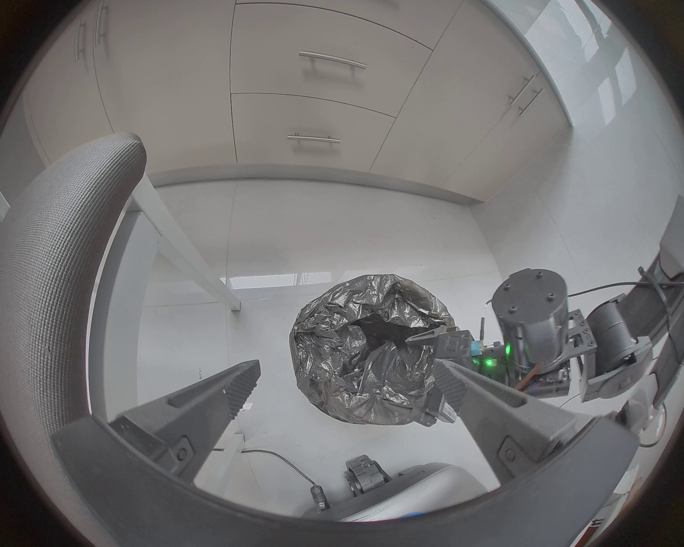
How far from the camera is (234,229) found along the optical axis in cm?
51.4

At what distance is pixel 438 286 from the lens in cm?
66.3

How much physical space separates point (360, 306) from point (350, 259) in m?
0.343

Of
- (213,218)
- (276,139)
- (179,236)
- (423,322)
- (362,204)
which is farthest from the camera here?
(362,204)

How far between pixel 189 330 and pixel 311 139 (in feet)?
2.011

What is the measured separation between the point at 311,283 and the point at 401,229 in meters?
0.430

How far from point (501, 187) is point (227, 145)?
4.092 feet

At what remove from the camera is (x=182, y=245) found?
171mm

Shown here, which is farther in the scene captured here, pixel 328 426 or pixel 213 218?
pixel 213 218

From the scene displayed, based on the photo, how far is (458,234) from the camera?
0.836 metres

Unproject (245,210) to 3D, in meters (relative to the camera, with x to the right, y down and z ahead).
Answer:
(-0.317, -0.210, 0.548)

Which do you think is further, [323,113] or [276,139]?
[276,139]

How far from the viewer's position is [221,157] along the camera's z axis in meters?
0.437

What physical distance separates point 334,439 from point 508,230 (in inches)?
47.12

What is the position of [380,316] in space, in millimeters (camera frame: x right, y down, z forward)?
(63, 68, 293)

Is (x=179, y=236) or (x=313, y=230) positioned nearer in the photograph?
(x=179, y=236)

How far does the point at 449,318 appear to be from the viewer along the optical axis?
288 mm

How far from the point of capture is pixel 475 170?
640 mm

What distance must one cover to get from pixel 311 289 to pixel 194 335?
0.340m

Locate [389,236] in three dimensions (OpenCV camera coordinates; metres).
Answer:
(0.181, -0.144, 0.679)

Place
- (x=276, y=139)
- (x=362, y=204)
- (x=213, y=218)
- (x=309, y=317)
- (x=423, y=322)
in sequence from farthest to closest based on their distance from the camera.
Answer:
1. (x=362, y=204)
2. (x=213, y=218)
3. (x=276, y=139)
4. (x=423, y=322)
5. (x=309, y=317)

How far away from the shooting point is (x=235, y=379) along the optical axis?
71 mm

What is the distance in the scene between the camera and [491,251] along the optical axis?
0.886 meters
